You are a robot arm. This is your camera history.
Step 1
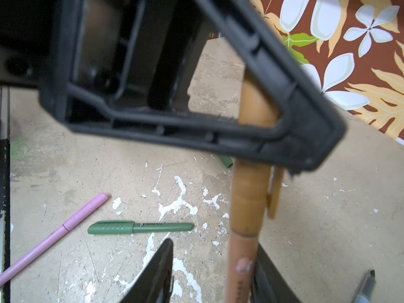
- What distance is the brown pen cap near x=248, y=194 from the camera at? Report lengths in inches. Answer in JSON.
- {"value_in": 2.3}
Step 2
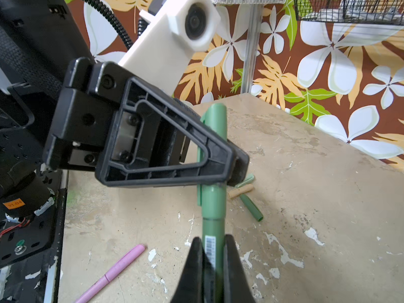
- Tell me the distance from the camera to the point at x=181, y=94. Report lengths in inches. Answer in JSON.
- {"value_in": 27.7}
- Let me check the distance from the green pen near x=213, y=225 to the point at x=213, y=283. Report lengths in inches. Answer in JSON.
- {"value_in": 0.9}
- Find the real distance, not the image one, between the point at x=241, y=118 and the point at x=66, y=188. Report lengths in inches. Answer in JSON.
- {"value_in": 20.8}
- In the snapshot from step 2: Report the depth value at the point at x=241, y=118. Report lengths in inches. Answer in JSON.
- {"value_in": 24.0}
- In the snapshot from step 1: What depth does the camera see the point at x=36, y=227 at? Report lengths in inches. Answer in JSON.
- {"value_in": 9.5}
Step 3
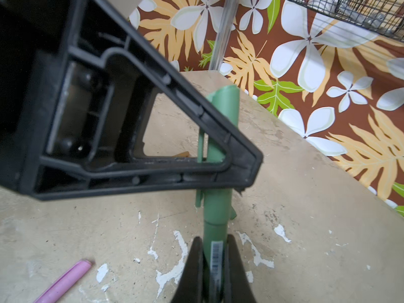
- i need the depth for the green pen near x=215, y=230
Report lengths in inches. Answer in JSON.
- {"value_in": 3.1}
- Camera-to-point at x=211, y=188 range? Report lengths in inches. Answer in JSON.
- {"value_in": 2.7}
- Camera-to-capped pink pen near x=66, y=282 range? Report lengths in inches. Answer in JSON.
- {"value_in": 7.5}
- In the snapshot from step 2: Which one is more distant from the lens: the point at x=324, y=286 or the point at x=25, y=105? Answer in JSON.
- {"value": "point at x=324, y=286"}
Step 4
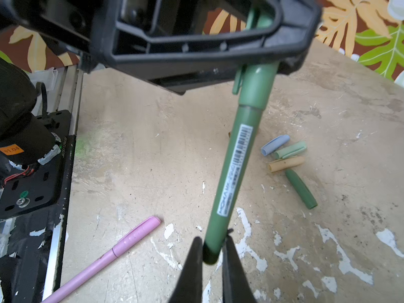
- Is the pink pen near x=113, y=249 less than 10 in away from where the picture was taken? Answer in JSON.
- {"value": true}
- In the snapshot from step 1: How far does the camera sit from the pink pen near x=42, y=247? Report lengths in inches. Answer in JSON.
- {"value_in": 8.7}
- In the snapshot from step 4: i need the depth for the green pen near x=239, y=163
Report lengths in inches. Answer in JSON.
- {"value_in": 2.9}
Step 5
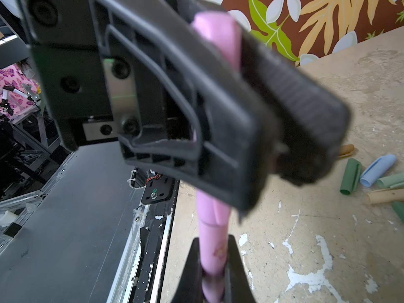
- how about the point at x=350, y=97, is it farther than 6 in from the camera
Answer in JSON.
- {"value": true}
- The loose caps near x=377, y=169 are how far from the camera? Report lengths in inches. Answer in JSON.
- {"value_in": 8.8}
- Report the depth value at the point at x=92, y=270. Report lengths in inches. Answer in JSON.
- {"value_in": 12.6}
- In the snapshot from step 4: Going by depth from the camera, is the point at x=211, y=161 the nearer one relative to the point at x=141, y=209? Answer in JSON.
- {"value": false}
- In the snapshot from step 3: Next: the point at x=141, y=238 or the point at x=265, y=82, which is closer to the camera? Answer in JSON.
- {"value": "point at x=141, y=238"}
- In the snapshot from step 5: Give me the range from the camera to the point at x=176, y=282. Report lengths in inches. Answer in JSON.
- {"value_in": 9.7}
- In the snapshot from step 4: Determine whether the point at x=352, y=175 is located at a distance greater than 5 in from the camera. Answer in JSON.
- {"value": true}
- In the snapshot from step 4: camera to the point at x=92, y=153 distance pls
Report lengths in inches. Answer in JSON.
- {"value_in": 12.0}
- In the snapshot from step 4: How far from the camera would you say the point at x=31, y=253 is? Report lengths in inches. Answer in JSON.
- {"value_in": 8.5}
